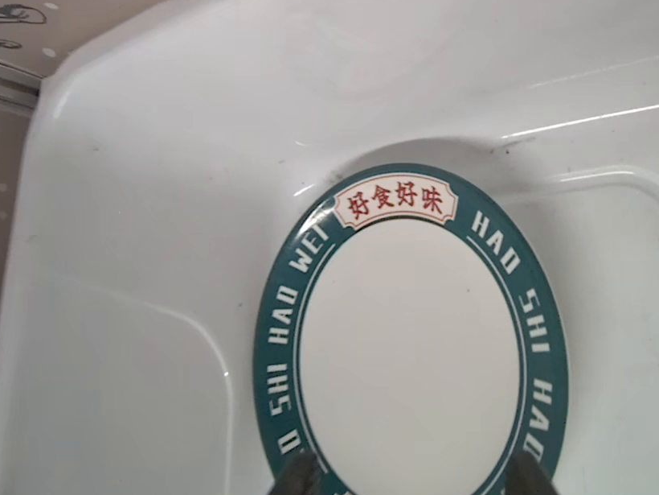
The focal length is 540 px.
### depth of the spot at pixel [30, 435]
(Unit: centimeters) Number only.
25.6

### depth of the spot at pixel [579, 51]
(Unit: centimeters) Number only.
19.1

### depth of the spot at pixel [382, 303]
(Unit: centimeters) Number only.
29.1

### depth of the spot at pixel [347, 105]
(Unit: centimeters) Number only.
26.0

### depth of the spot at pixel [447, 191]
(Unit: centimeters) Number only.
25.8

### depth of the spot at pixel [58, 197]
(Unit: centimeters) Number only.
26.6

